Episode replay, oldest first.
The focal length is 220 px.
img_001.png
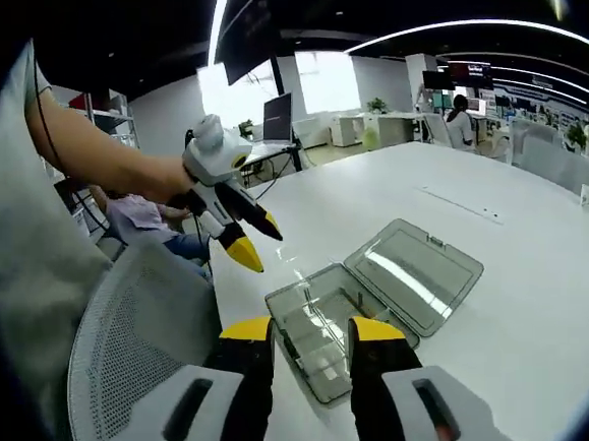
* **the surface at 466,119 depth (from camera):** 5 feet
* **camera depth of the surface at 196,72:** 10 feet
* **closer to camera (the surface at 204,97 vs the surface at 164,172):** the surface at 164,172
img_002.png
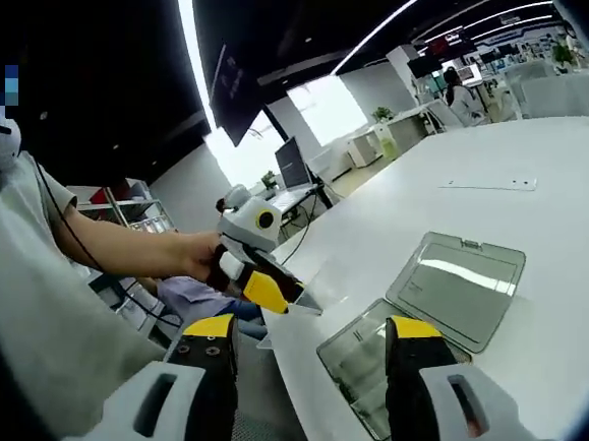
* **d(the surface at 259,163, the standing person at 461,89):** 12 feet
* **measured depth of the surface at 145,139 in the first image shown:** 10 feet
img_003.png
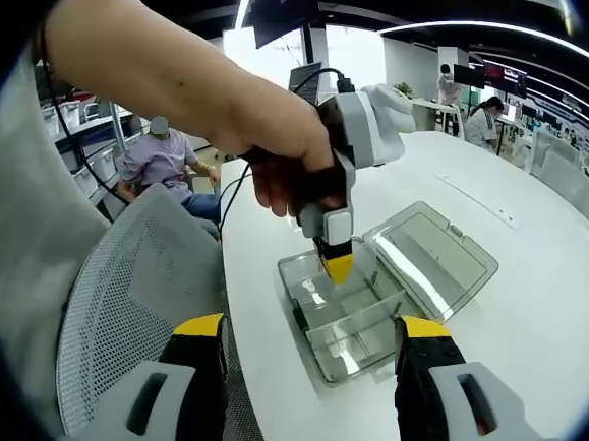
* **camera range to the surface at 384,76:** 12 feet
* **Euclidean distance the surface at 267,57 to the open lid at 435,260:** 14 feet
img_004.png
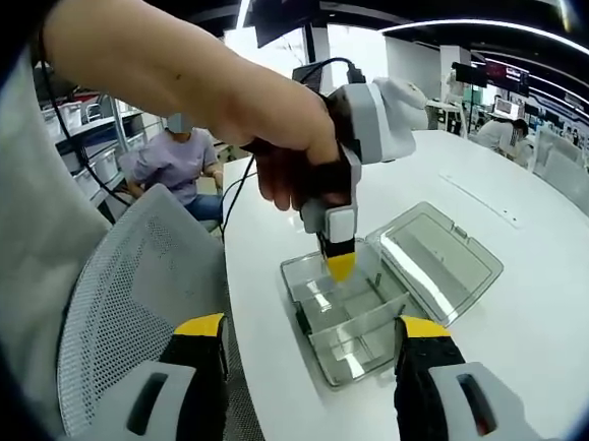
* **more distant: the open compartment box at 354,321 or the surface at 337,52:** the surface at 337,52
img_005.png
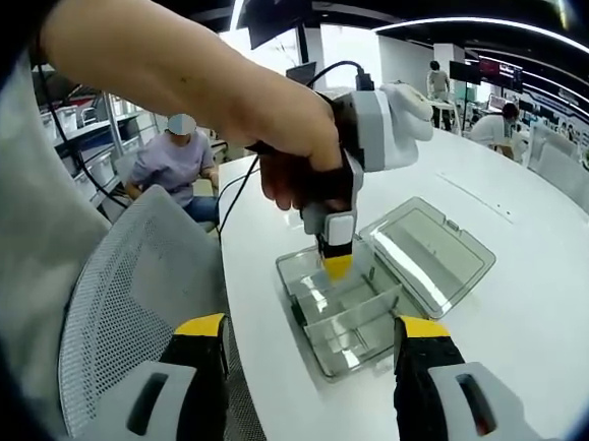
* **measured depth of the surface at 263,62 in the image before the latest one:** 11 feet
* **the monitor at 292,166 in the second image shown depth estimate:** 3 feet
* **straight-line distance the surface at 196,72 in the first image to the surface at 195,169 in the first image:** 14 feet
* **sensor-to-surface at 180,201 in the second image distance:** 13 feet
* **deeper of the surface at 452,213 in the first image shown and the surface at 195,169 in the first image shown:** the surface at 452,213 in the first image shown
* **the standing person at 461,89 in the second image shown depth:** 4 feet
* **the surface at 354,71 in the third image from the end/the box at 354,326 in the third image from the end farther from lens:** the surface at 354,71 in the third image from the end
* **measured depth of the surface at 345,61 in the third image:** 12 feet
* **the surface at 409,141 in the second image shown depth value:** 12 feet
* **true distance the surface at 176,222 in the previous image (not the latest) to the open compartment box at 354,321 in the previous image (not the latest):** 1 foot
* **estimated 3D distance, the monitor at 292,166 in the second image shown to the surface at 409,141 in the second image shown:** 12 feet
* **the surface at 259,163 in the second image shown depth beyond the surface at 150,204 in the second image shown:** 5 feet
